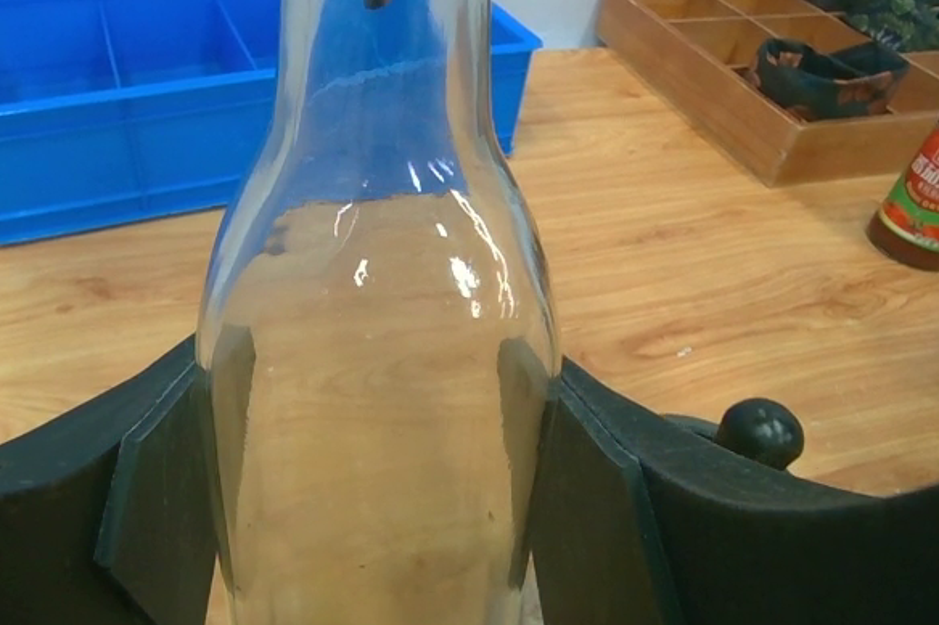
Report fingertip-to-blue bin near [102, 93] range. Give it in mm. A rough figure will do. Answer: approx 268 mm
